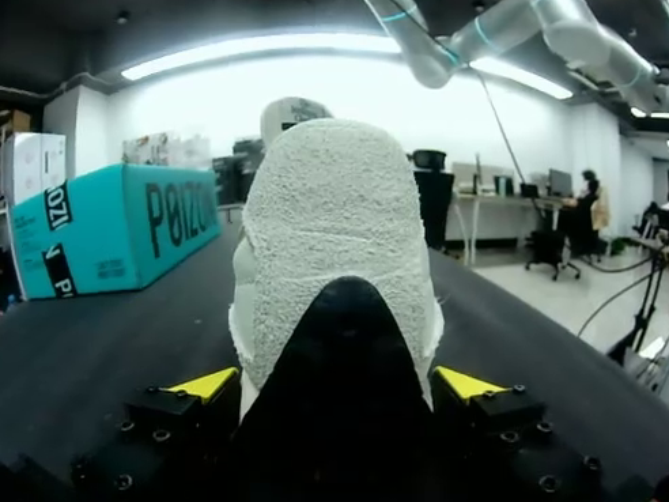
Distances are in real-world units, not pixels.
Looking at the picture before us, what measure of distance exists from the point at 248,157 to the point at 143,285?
2.56 metres

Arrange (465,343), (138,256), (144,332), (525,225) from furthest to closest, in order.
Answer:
(525,225), (138,256), (144,332), (465,343)

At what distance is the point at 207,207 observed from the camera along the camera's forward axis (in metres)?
0.57

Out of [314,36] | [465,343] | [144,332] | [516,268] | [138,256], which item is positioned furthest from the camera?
[516,268]

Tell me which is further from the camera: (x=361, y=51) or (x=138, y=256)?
(x=361, y=51)

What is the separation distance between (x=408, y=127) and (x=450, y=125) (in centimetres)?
57.6

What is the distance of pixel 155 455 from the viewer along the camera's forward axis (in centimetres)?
4.7

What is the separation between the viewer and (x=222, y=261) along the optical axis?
0.41m

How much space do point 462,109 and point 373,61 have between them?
126.6 cm

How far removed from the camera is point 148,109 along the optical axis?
2725 mm

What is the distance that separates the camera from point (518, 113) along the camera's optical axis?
3138 mm

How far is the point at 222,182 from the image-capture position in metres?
2.65

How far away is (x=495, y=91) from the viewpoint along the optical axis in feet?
10.03

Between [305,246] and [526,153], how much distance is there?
14.484 ft

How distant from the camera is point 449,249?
336.4 centimetres

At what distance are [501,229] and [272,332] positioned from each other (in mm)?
4126

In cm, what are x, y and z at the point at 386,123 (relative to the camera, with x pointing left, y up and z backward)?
(-59.6, 148.7, -305.8)

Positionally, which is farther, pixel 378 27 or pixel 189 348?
pixel 378 27

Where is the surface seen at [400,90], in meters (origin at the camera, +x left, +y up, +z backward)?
(-0.773, 1.930, -2.989)

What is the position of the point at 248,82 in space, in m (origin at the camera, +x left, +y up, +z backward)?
(0.989, 1.963, -2.802)

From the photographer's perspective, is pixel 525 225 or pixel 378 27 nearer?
pixel 378 27

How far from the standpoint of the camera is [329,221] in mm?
103

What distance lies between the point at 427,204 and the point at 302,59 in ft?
7.60
